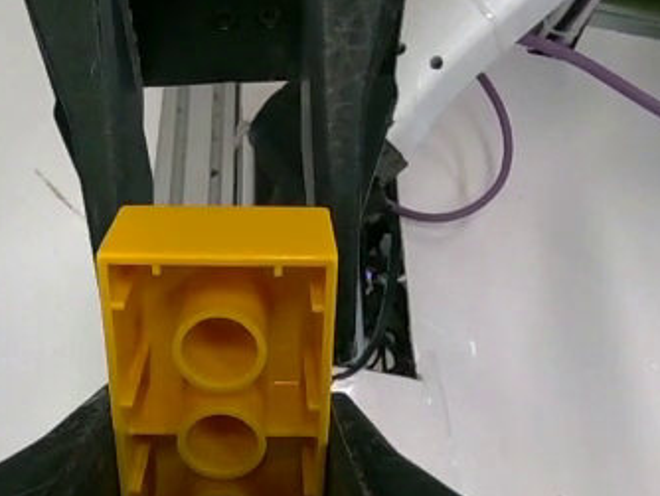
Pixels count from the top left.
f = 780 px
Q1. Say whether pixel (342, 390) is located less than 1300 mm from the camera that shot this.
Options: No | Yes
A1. Yes

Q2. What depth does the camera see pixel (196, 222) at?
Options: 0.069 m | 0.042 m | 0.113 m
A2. 0.113 m

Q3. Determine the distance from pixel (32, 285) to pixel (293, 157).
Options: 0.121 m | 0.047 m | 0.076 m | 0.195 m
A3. 0.195 m

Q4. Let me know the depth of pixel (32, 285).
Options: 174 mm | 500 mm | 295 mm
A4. 500 mm

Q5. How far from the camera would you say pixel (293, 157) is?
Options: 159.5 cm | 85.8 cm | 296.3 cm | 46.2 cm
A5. 46.2 cm

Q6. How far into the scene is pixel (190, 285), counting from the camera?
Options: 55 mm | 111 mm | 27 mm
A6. 111 mm

